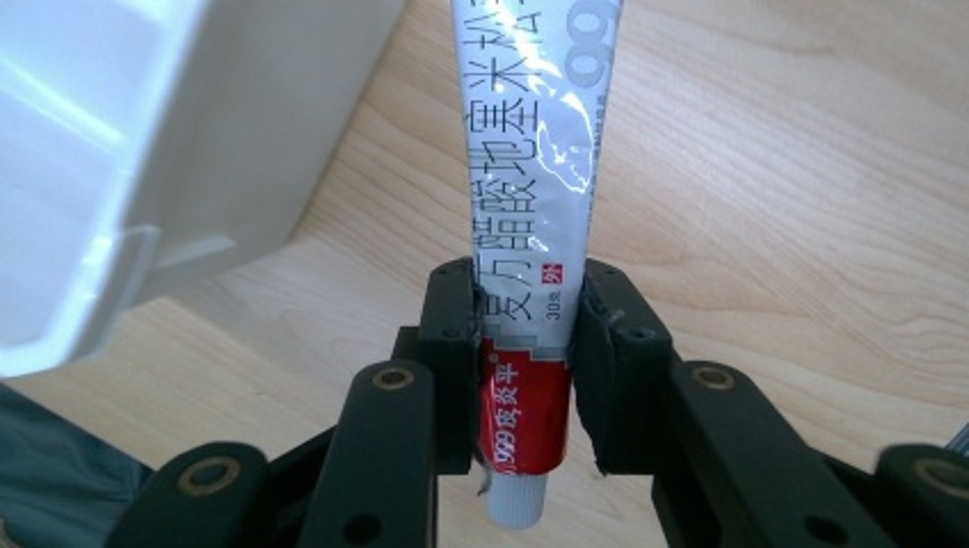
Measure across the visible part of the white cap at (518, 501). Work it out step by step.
Actual size ≈ 1.3 cm
Endpoints: (487, 499), (542, 503)
Apparent size = √((542 - 487)² + (503 - 499)²) = 55 px
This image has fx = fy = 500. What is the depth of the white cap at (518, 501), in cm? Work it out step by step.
Distance from the camera = focal length · actual size / apparent size = 500 · 1.3 / 55 = 11.8 cm
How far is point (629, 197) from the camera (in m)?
0.220
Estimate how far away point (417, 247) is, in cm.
23.5
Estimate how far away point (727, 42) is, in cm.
20.3
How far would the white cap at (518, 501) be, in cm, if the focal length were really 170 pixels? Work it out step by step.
Distance from the camera = focal length · actual size / apparent size = 170 · 1.3 / 55 = 4.0 cm
